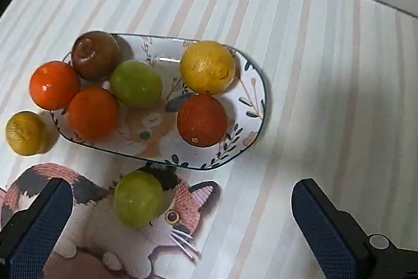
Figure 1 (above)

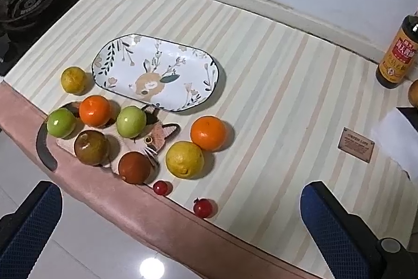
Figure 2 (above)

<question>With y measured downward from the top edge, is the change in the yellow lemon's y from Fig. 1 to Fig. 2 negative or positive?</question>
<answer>Positive</answer>
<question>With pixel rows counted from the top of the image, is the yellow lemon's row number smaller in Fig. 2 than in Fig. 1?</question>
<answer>No</answer>
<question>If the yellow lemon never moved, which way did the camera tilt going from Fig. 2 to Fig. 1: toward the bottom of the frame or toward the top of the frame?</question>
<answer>Toward the bottom of the frame</answer>
